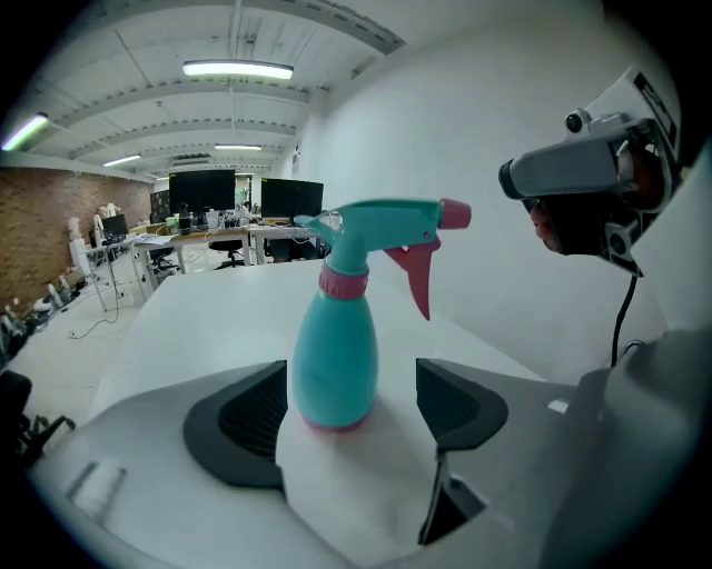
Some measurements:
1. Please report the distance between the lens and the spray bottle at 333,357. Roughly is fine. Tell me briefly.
102 mm from the camera.
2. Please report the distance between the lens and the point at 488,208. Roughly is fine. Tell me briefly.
713 mm from the camera.
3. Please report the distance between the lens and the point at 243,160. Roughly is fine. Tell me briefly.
3919 mm from the camera.
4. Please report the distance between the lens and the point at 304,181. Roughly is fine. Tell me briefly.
1440 mm from the camera.
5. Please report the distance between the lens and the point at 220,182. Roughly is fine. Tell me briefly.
1101 mm from the camera.
